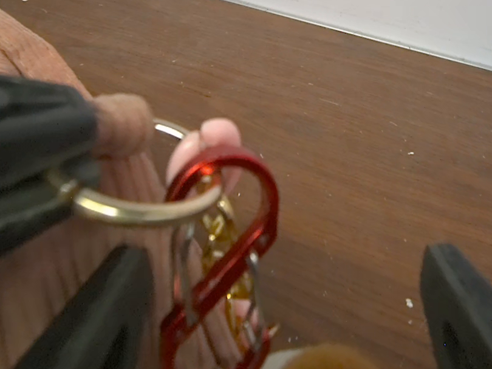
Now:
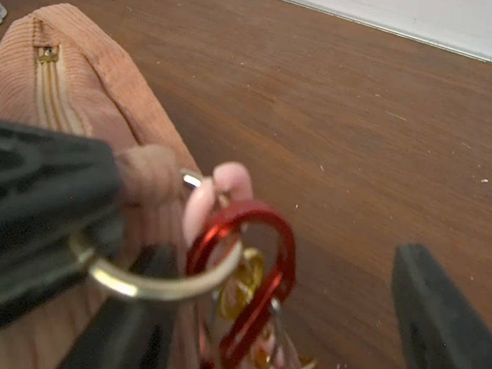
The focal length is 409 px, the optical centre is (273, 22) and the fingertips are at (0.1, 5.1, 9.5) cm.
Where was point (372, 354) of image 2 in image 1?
[320, 322]
